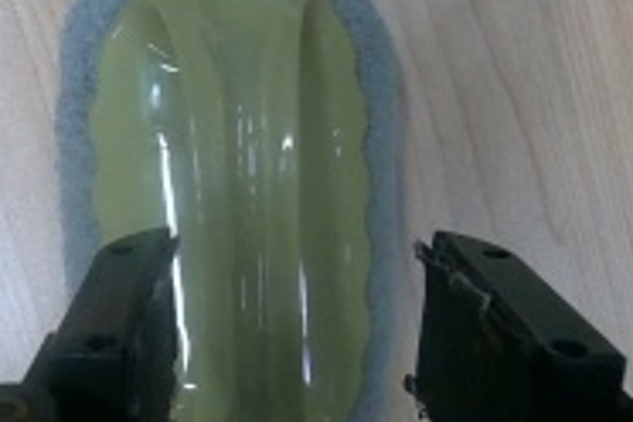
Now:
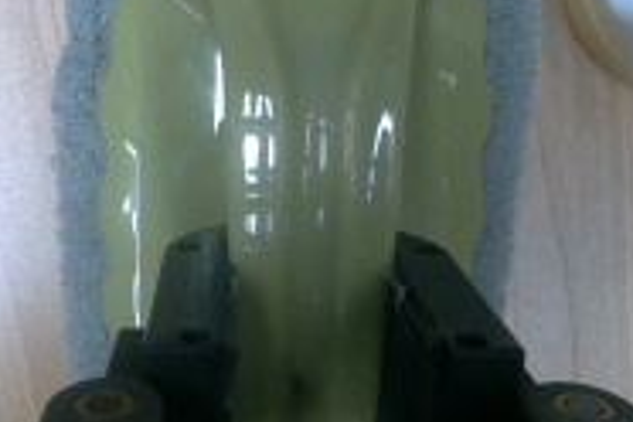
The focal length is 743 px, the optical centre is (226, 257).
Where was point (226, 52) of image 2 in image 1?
moved
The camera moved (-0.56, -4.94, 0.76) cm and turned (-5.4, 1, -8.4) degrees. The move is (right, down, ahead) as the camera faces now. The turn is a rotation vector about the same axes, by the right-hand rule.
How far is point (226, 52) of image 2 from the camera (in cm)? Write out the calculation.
Match in image 1: it moved, so can't triangulate
Estimated depth: about 8.1 cm
